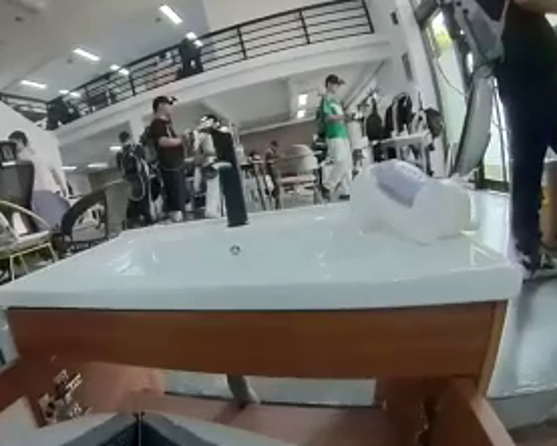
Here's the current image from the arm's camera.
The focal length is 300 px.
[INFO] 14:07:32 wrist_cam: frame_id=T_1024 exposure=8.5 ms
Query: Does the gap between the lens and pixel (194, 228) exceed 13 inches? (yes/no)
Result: yes
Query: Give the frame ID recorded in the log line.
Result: The frame ID is T_1024.
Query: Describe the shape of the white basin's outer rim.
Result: The basin's outer rim is roughly rectangular, with straight edges that look slightly bent by the wide-angle lens.
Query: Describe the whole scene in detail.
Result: A white sink with a black faucet sits on a reddish-brown wooden cabinet in the foreground, with a translucent white plastic container resting on its right side. Behind it is a large, bright indoor space with several people standing around, chairs, and tables. An upper level with a dark railing runs across the back, and strip lights hang on the ceiling.
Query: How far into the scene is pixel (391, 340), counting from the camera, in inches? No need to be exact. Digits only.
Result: 10
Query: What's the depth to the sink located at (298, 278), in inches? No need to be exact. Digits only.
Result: 11
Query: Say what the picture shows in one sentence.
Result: The picture shows a white sink on a wooden cabinet in a busy indoor hall, with people and chairs in the background.
